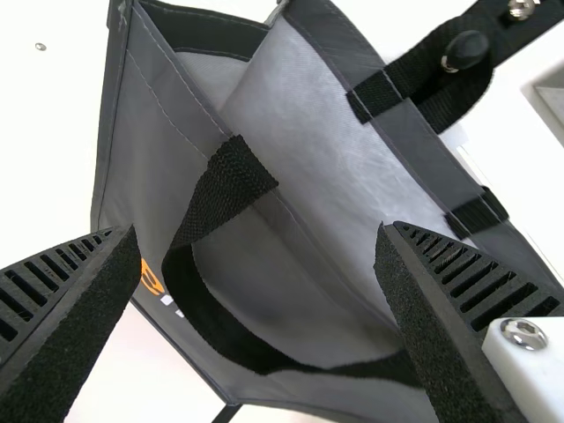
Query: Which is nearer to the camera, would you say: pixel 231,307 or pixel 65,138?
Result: Pixel 231,307, I think.
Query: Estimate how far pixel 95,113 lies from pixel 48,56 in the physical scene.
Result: They're about 11.3cm apart.
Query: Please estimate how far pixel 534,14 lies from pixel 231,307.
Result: The distance is about 25.2cm.
